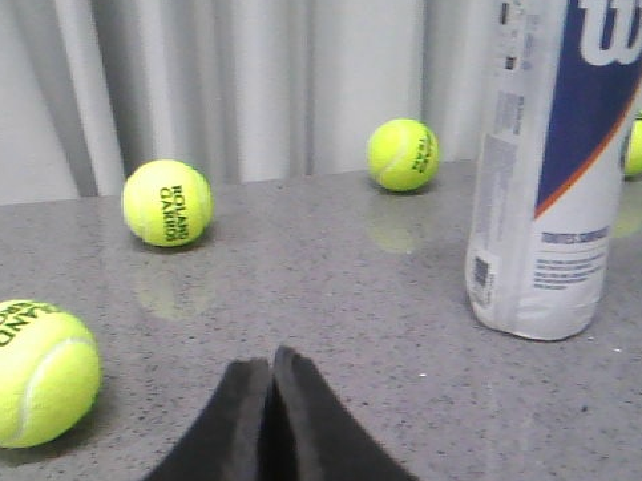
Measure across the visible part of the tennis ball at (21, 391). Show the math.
True size ≈ 6.5 cm
Endpoints: (21, 300), (21, 447)
Size in pixels = 447 − 300 = 147 px
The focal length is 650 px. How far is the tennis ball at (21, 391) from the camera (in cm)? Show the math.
Distance from the camera = focal length × true size ÷ size in pixels = 650 × 6.5 ÷ 147 = 28.7 cm
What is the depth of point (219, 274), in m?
0.472
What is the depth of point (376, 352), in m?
0.374
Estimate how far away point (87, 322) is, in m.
0.416
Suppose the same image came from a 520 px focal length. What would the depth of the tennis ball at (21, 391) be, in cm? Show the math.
Distance from the camera = focal length × true size ÷ size in pixels = 520 × 6.5 ÷ 147 = 23.0 cm
